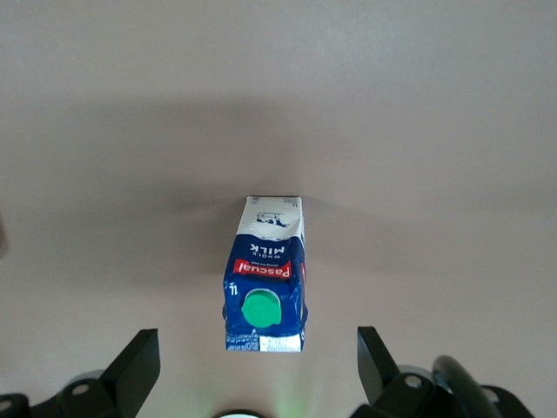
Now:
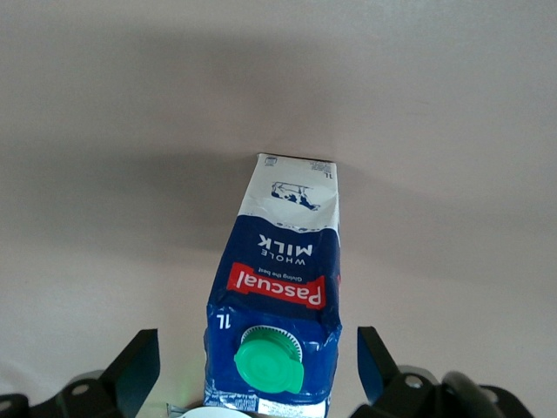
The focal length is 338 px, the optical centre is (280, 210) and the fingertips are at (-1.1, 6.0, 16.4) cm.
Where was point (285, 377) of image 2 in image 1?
[271, 315]
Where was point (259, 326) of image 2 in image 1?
[254, 290]
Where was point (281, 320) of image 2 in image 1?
[266, 285]
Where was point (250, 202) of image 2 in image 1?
[243, 226]
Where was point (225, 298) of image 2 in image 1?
[233, 277]
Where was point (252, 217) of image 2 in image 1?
[245, 234]
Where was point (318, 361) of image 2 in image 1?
[289, 305]
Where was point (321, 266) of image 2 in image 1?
[289, 257]
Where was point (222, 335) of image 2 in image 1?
[233, 299]
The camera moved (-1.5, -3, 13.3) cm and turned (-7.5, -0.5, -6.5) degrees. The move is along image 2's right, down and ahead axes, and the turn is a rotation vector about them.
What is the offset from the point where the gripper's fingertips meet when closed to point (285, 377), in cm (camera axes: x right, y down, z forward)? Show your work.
In image 1: (271, 315)
Lens distortion: small
Without the rotation = (271, 315) rotated by (7.5, 0.5, 6.5) degrees = (265, 267)
Parallax in y = 267 - 377 = -110 px
Pixels from centre = 267 - 210 = 57 px
Depth = (focal length · move down - pixels from centre · move ahead) / parallax = (338 · (-3) - 57 · 13.3) / (-110) = (-1014 - 758.1) / (-110) = -1772.1 / (-110) = 16.1 cm
Right of the camera = (x - centre x) · depth / focal length = (285 - 280) · 16.1 / 338 = 0.2 cm
Down from the camera = (y - centre y) · depth / focal length = (377 - 210) · 16.1 / 338 = 8.0 cm
From the fingertips = (right, down, depth) - fingertips = (0.2, 8.0, 16.1) - (-1.1, 6.0, 16.4) = (1.3, 2.0, -0.3) cm
Would closing now pinch that exact spot? no
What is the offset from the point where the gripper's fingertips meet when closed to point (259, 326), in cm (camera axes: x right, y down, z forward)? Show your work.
In image 1: (254, 290)
Lens distortion: small
Without the rotation = (254, 290) rotated by (7.5, 0.5, 6.5) degrees = (251, 241)
Parallax in y = 241 - 326 = -85 px
Pixels from centre = 241 - 210 = 31 px
Depth = (focal length · move down - pixels from centre · move ahead) / parallax = (338 · (-3) - 31 · 13.3) / (-85) = (-1014 - 412.3) / (-85) = -1426.3 / (-85) = 16.8 cm
Right of the camera = (x - centre x) · depth / focal length = (259 - 280) · 16.8 / 338 = -1.0 cm
Down from the camera = (y - centre y) · depth / focal length = (326 - 210) · 16.8 / 338 = 5.8 cm
From the fingertips = (right, down, depth) - fingertips = (-1.0, 5.8, 16.8) - (-1.1, 6.0, 16.4) = (0.1, -0.2, 0.4) cm
Would closing now pinch that exact spot? yes
